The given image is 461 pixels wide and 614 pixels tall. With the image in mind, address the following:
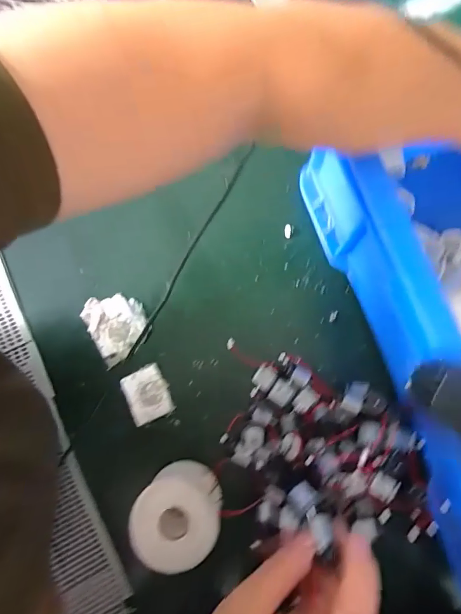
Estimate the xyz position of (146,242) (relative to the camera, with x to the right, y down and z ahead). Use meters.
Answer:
(-0.080, -0.062, 0.387)

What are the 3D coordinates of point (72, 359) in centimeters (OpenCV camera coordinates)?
(-15.0, 5.0, 38.1)

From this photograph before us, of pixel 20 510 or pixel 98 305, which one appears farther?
pixel 98 305

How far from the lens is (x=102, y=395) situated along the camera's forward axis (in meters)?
0.373

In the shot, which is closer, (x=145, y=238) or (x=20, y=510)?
(x=20, y=510)

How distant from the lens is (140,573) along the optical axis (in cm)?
49.4

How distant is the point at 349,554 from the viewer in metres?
0.207

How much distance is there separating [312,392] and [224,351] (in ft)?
0.292

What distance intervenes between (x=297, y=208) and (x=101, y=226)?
0.189m

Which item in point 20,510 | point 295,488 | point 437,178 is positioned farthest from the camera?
point 437,178

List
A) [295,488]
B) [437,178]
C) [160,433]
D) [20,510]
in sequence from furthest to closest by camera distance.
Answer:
[437,178] → [160,433] → [295,488] → [20,510]

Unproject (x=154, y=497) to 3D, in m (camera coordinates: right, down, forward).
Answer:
(-0.056, 0.141, 0.297)

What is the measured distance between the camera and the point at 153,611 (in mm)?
476

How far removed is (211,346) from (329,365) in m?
0.113

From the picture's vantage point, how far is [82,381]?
375 mm

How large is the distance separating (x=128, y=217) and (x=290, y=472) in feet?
0.891

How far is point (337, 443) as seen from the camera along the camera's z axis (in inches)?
13.43

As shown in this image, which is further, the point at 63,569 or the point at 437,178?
the point at 437,178

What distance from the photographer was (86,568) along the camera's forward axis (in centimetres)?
33.5

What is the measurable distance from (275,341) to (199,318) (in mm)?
77

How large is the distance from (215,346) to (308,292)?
10.4cm

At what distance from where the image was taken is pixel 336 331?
1.266 ft

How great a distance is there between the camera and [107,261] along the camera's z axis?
0.391 meters
